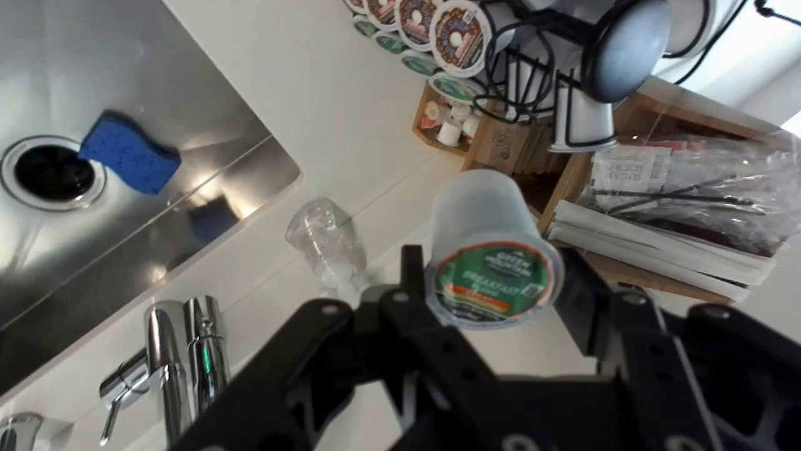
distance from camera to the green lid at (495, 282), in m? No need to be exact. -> 0.15m
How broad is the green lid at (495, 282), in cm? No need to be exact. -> 4cm
